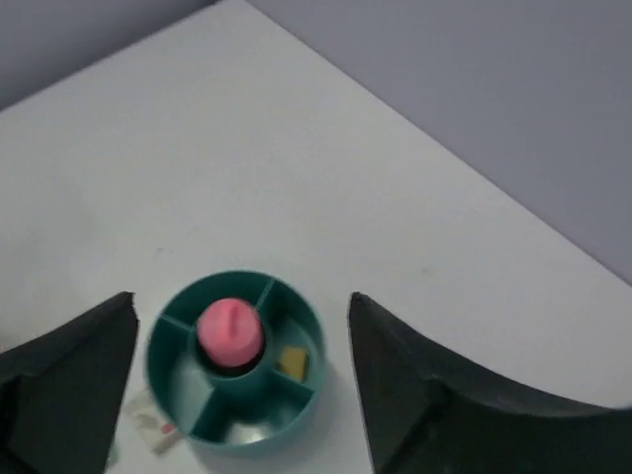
> What distance along the pointing axis separates the jaws from the yellowish eraser near (294,357)?
[A] 12.0 cm [B] 18.5 cm
A
> How far to the left or right of where the gripper is pointing is the yellowish eraser near (294,357)?
[A] right by 3.6 cm [B] left by 3.6 cm
A
